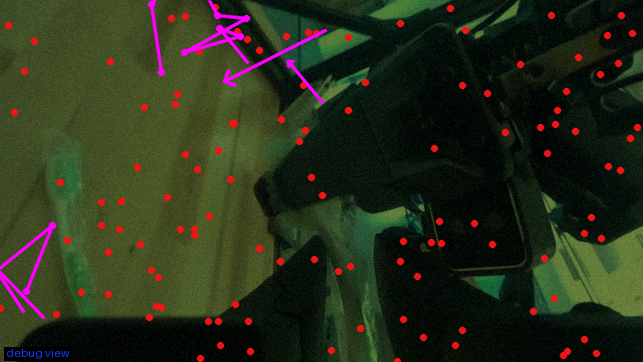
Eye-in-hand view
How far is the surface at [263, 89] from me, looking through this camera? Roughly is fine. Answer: From the viewpoint of this photo, the surface at [263, 89] is 565 millimeters away.
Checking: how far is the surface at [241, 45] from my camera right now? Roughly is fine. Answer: The surface at [241, 45] has a depth from the camera of 538 millimeters.
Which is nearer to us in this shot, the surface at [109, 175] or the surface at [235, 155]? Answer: In this photo, of the surface at [109, 175] and the surface at [235, 155], the one closer to the camera is the surface at [109, 175].
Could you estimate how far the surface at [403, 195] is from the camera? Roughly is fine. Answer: From where the picture was taken, the surface at [403, 195] is about 142 millimeters away.
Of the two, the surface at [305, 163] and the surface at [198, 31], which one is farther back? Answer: When the surface at [305, 163] and the surface at [198, 31] are compared by camera distance, the farther is the surface at [198, 31].
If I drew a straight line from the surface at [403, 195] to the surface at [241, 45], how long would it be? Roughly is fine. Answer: The straight-line distance between the surface at [403, 195] and the surface at [241, 45] is 491 millimeters.
